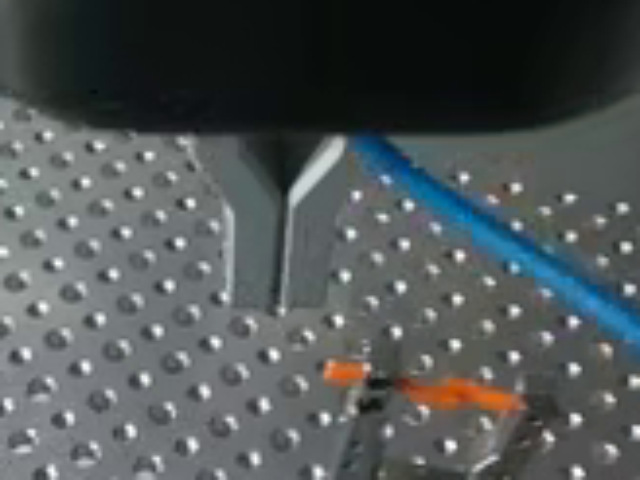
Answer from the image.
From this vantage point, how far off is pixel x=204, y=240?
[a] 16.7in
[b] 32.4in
[a]
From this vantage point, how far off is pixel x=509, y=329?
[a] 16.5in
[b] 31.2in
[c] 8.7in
[a]
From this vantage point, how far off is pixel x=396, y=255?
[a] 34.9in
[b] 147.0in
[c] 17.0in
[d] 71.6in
[c]
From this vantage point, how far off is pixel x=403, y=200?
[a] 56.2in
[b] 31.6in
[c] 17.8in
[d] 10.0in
[c]
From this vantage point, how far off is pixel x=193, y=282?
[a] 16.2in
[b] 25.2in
[a]
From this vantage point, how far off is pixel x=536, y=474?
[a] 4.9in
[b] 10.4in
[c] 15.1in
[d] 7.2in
[c]
